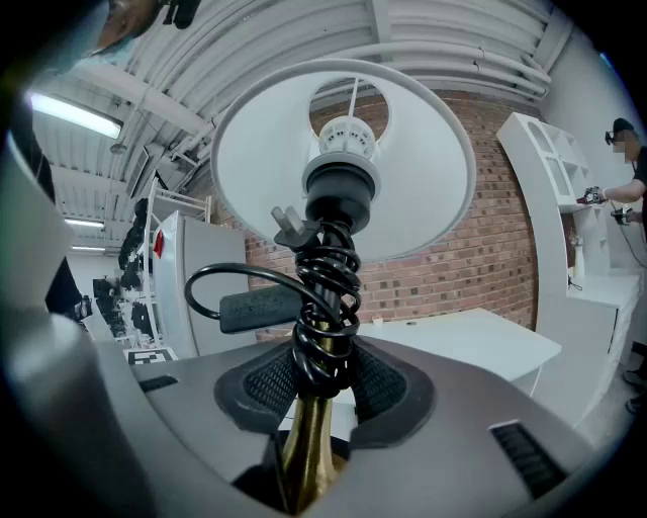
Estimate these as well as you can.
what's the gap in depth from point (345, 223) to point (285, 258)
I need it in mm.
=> 981 mm.
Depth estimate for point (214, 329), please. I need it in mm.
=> 838 mm.
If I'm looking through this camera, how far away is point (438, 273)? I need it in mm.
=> 787 mm.
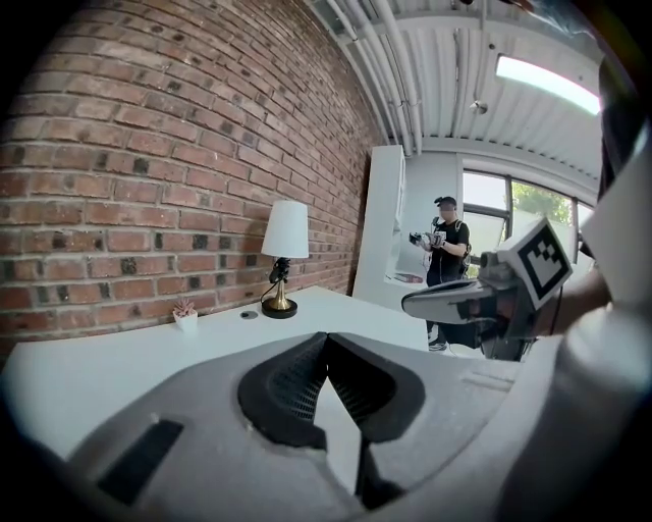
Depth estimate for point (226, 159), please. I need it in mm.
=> 369 mm.
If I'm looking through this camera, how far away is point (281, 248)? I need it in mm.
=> 447 mm.
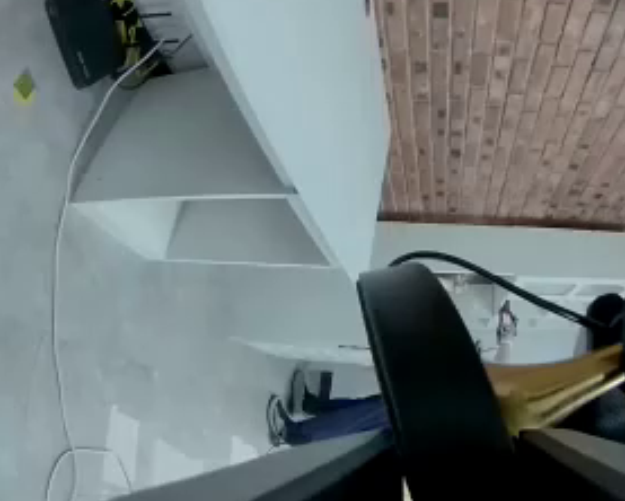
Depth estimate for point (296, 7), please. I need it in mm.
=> 454 mm.
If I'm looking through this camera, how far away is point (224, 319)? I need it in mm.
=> 1575 mm.
